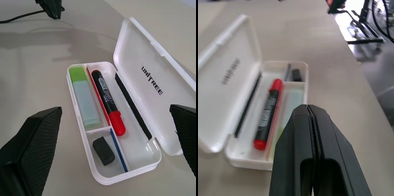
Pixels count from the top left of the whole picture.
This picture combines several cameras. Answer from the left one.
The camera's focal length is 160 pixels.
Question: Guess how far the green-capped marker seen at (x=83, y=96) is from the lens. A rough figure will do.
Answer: About 11 in.

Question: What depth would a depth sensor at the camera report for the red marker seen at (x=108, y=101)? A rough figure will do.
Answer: About 10 in.

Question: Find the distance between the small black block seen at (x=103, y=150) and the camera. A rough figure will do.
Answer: About 8 in.

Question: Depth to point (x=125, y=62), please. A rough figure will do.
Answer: About 11 in.

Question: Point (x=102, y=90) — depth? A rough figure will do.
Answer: About 11 in.

